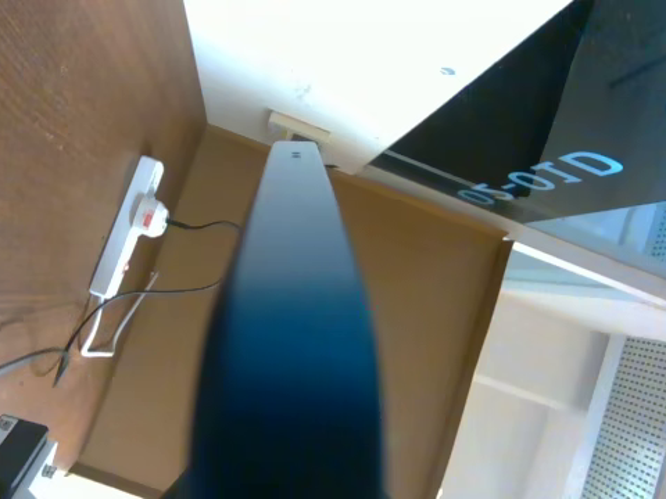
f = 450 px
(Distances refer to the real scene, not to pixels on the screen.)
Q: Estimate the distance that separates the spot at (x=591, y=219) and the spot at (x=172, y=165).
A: approximately 89.4 centimetres
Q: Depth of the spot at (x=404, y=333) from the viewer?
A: approximately 110.9 centimetres
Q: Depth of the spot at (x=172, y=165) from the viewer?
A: approximately 81.1 centimetres
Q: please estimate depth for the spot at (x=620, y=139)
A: approximately 69.3 centimetres
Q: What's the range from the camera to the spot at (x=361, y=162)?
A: approximately 97.9 centimetres
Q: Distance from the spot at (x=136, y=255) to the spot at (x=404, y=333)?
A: approximately 64.6 centimetres
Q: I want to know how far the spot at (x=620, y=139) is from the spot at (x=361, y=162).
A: approximately 45.9 centimetres
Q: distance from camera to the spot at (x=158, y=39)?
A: approximately 52.3 centimetres
